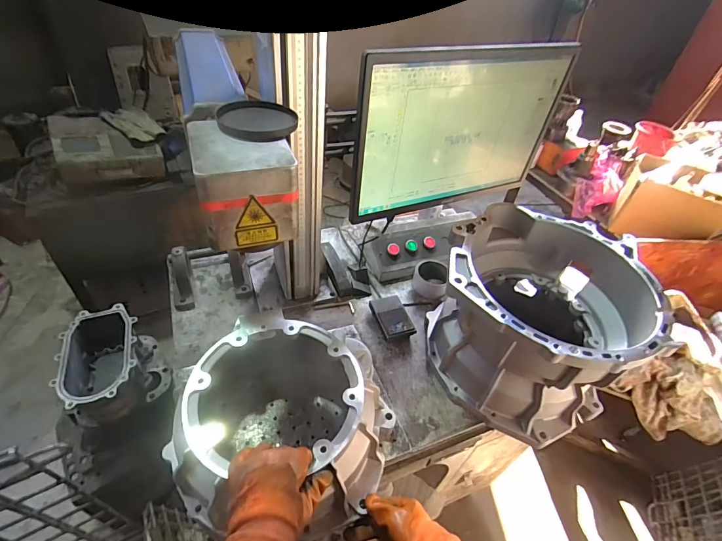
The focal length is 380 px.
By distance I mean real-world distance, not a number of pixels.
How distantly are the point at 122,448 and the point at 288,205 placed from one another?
1.032 metres

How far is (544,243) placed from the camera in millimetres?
724

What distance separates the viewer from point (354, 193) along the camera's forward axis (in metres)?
0.671

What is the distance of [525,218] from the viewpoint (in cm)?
73.3

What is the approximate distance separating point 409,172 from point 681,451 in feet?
4.776

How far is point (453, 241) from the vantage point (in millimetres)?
655

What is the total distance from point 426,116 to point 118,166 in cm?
113.7

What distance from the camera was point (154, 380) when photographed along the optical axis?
0.999 metres

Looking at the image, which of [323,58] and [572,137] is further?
[572,137]

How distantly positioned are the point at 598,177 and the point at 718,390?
1090mm

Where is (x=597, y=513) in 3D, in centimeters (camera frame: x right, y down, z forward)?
(89.6, 91.8, 142.8)

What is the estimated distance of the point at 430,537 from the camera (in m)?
0.454

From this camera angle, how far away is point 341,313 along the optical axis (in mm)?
818

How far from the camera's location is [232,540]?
381mm

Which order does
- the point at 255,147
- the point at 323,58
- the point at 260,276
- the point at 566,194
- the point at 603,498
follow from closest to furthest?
the point at 255,147 < the point at 323,58 < the point at 260,276 < the point at 603,498 < the point at 566,194

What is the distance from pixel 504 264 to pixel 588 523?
1.196 meters

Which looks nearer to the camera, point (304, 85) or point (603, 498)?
point (304, 85)

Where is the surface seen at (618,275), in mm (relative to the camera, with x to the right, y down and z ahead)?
(454, 9, 666)

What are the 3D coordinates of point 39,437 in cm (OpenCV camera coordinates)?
(-112.8, 58.7, 132.5)

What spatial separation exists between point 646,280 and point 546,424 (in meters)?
0.294

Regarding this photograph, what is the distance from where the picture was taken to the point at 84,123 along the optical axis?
133.3cm

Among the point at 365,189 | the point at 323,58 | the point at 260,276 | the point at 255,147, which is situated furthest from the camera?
the point at 260,276

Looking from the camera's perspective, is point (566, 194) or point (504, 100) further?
point (566, 194)
